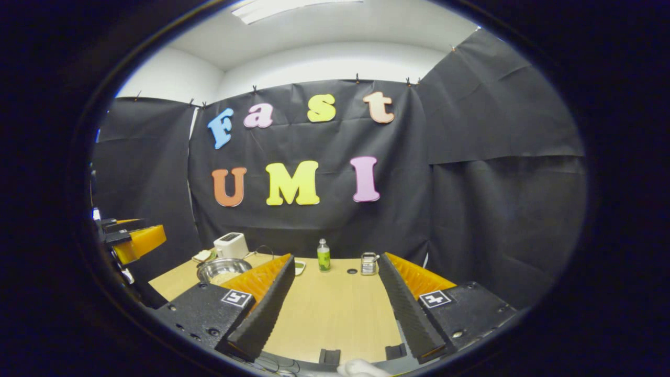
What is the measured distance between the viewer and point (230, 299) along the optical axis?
0.193 ft

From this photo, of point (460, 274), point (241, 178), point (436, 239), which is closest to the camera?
point (460, 274)

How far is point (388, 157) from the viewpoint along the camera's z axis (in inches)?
38.67

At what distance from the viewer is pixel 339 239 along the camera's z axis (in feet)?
3.40

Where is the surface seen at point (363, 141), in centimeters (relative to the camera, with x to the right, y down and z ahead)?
(16.9, -37.2, 102.2)

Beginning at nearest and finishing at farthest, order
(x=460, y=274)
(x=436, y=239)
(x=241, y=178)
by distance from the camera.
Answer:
(x=460, y=274) → (x=436, y=239) → (x=241, y=178)

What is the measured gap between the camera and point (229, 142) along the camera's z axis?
41.52 inches

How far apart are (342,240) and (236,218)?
0.77m

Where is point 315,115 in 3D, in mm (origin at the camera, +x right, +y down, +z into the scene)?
(-143, -608, 1056)

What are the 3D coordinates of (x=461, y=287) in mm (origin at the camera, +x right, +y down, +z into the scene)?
(75, 65, 64)

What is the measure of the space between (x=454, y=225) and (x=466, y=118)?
650 millimetres

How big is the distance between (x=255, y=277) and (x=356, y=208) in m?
0.94

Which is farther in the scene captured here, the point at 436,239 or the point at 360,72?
the point at 360,72

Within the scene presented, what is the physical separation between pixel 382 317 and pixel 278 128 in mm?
1324

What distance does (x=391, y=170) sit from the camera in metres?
1.01

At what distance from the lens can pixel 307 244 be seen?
41.02 inches

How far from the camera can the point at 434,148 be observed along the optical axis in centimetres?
89.0

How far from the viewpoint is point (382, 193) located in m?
1.01

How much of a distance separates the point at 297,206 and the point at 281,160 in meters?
0.36

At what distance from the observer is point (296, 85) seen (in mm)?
1060

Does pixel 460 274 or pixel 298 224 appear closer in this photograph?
pixel 460 274

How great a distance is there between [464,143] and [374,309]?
0.93m
